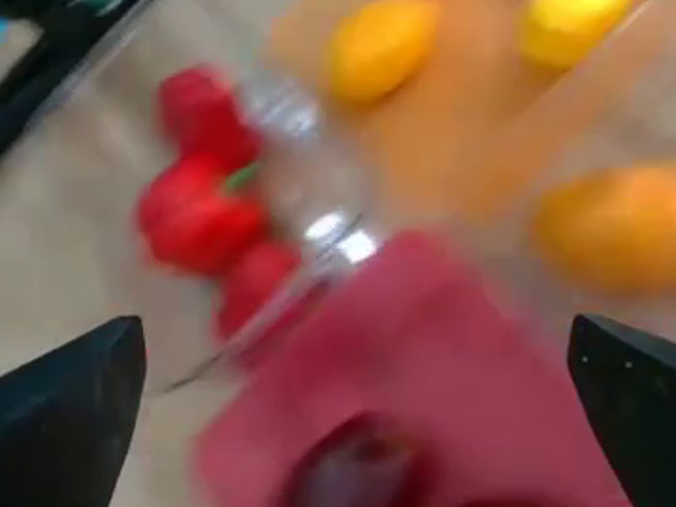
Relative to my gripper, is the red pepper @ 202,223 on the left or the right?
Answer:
Left
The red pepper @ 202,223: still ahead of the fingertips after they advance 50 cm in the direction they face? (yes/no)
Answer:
No
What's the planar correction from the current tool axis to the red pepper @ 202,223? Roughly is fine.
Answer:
Left by 8 cm, down by 7 cm
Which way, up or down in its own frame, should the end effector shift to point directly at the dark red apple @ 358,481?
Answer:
Down
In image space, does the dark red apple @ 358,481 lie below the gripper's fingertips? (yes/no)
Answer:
Yes
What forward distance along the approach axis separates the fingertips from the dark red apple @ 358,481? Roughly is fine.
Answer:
14 cm
